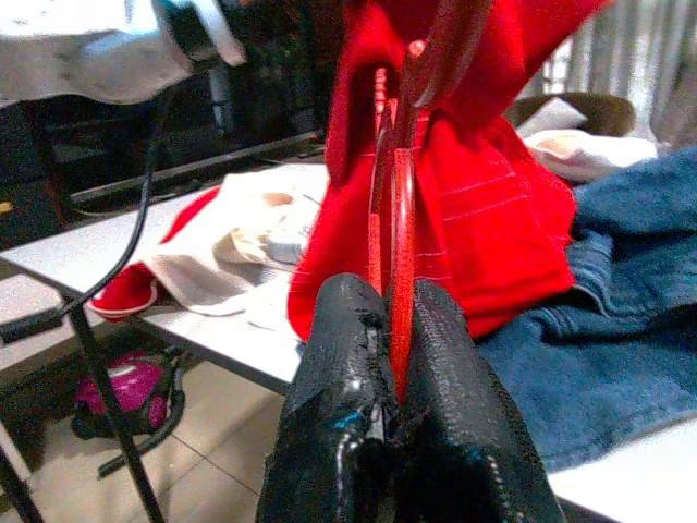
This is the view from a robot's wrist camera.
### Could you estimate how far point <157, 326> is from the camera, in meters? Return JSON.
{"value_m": 0.409}

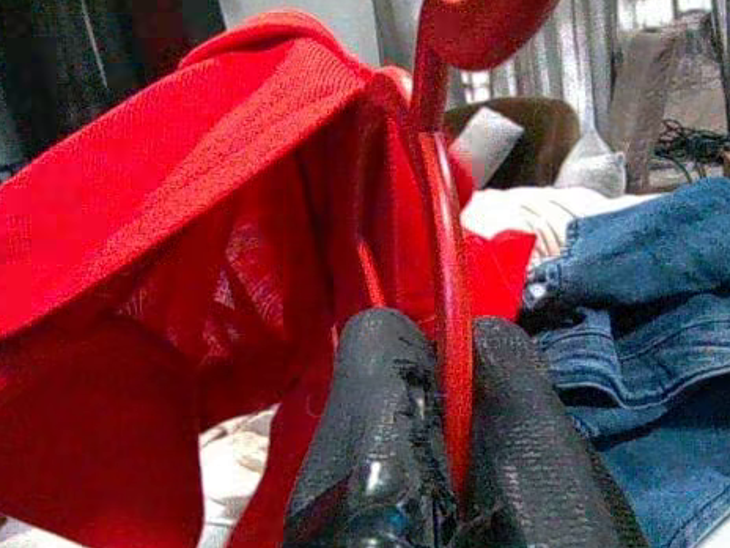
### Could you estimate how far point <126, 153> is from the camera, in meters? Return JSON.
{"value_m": 0.174}

